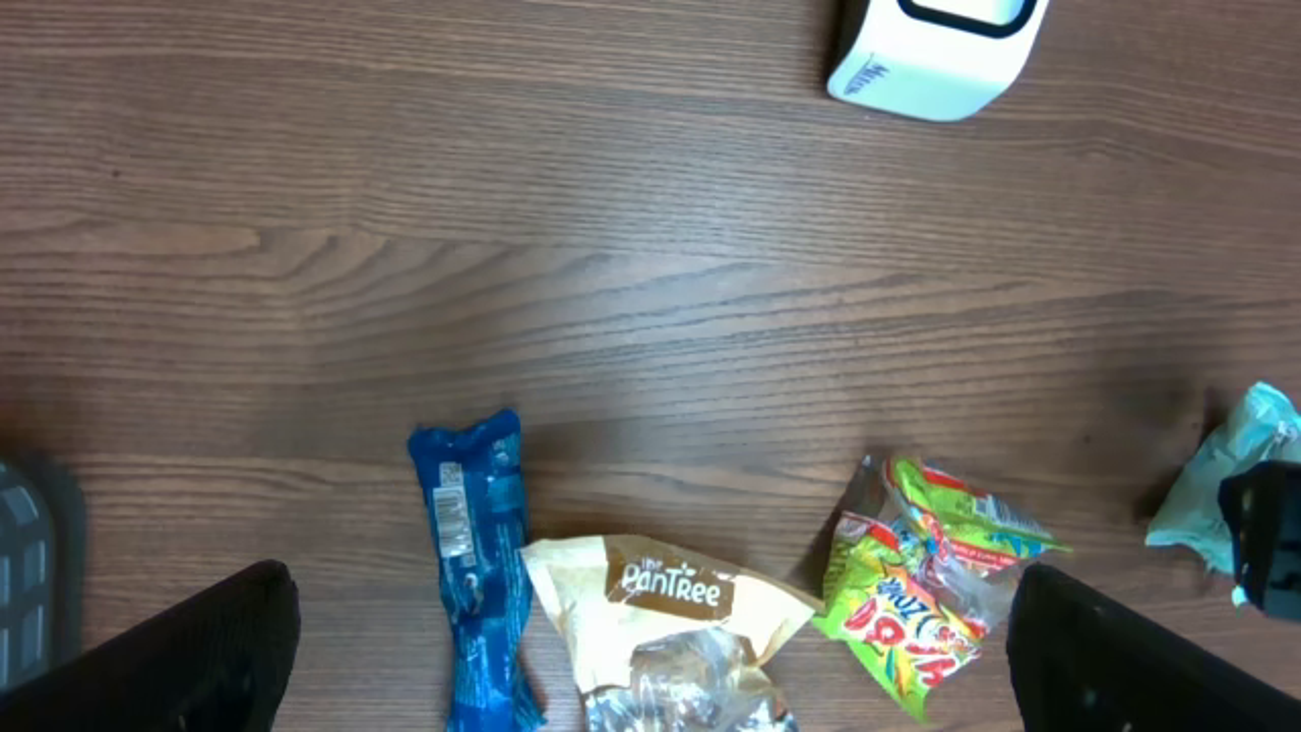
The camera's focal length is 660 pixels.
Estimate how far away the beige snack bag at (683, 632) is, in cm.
35.4
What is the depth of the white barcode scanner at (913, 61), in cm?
32.5
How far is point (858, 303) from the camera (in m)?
0.394
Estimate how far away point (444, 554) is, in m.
0.344
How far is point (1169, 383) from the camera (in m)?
0.424
